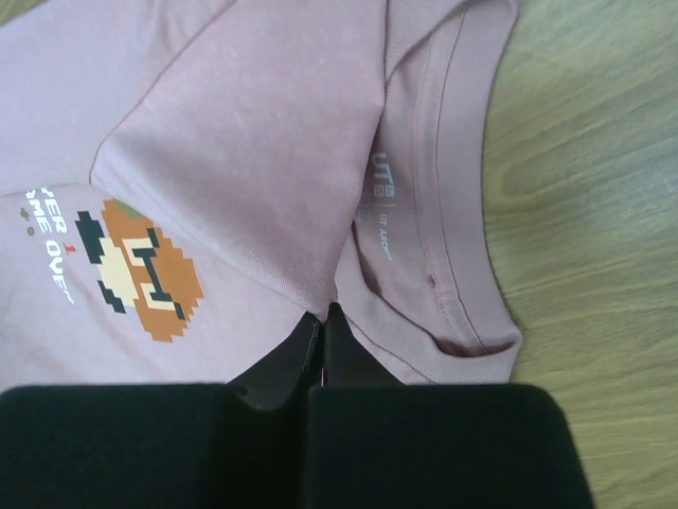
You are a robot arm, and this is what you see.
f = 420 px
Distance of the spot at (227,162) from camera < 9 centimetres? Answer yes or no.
no
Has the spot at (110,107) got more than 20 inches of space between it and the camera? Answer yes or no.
no
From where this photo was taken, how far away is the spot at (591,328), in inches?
The depth is 7.0 inches.
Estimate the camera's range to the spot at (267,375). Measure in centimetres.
I'd say 8.4 centimetres.
